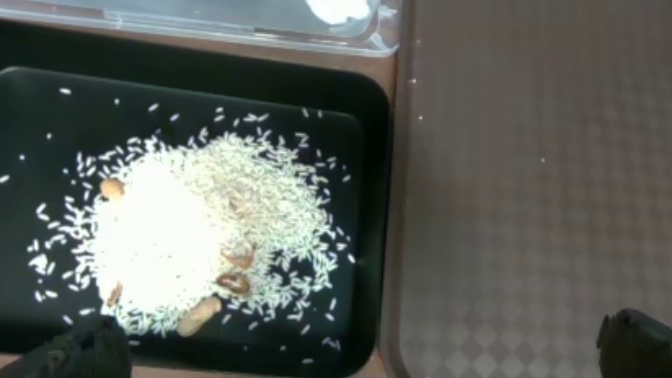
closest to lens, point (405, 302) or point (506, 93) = point (405, 302)
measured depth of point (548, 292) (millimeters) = 349
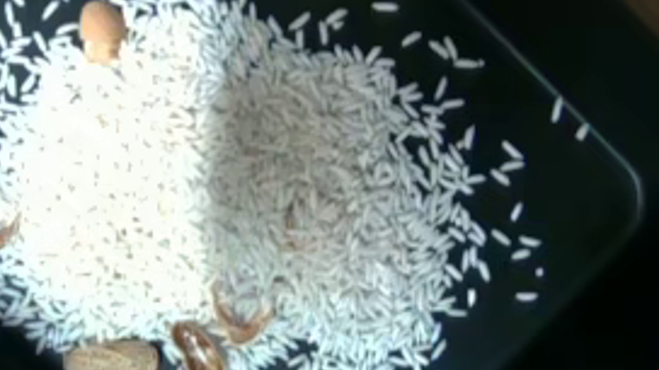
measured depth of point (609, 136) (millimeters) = 250
